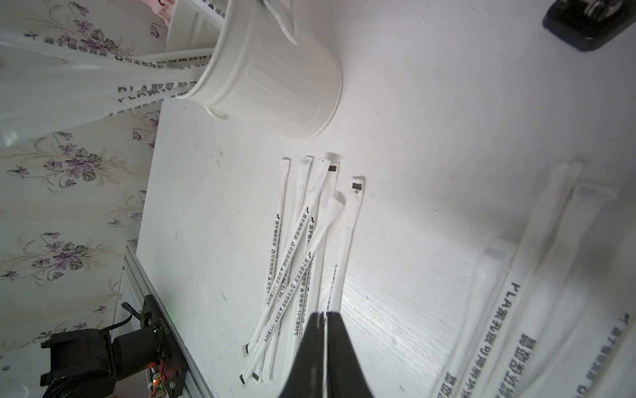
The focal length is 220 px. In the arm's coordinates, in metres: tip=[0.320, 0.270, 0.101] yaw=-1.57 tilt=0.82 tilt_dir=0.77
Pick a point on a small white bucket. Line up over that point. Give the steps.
Small white bucket: at (270, 82)
Going straight down, the gripper lands at: (395, 278)
Gap right in the picture ≈ -0.060 m
Gap up in the picture ≈ 0.130 m
Picture right, in the arm's axes = (cos(yaw), sin(yaw)) = (cos(-1.57), sin(-1.57)) = (0.001, -1.000)
Picture up, in the arm's axes = (-sin(yaw), cos(yaw)) = (1.000, 0.001)
Move = gap right · picture right + gap up · picture up = -0.060 · (0.001, -1.000) + 0.130 · (1.000, 0.001) = (0.130, 0.060) m
Goal = tip + move = (0.320, 0.270) + (0.130, 0.060) = (0.450, 0.330) m
Distance to move = √(0.130² + 0.060²) = 0.143 m
Lined up already (within 0.02 m)? 0.143 ≥ 0.02, so no
